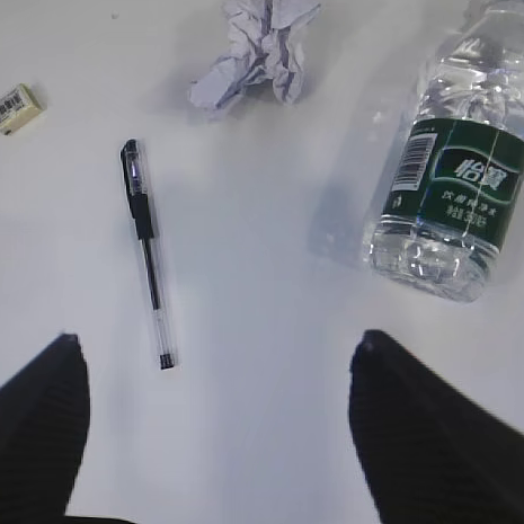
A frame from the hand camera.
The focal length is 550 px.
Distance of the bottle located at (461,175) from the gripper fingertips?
19.6 centimeters.
